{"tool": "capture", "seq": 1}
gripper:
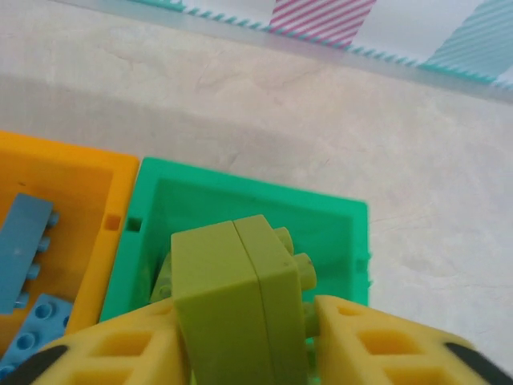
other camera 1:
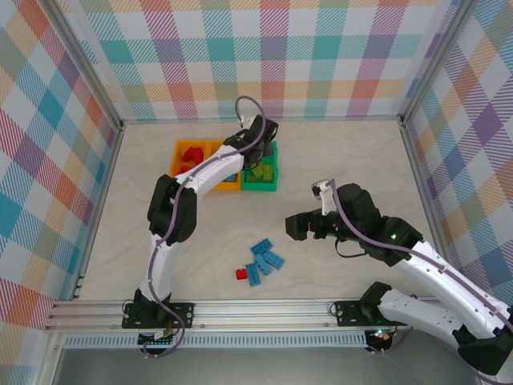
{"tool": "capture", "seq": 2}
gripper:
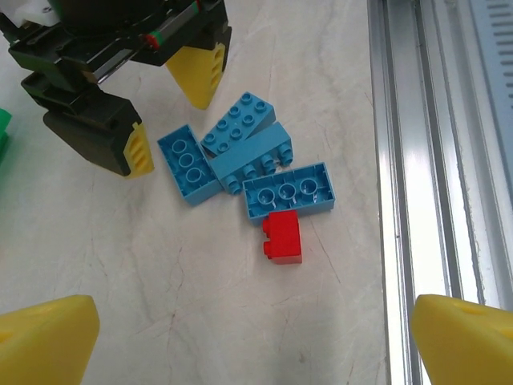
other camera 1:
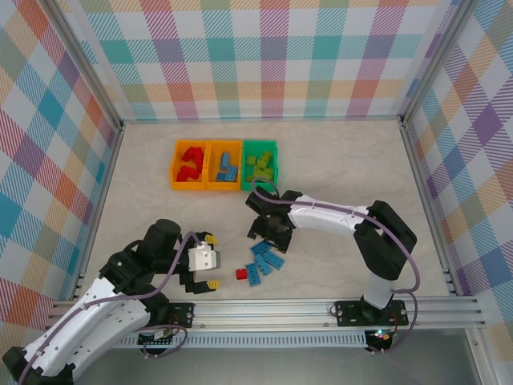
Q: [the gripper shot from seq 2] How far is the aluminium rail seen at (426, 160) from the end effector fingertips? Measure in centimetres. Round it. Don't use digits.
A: twenty-one centimetres
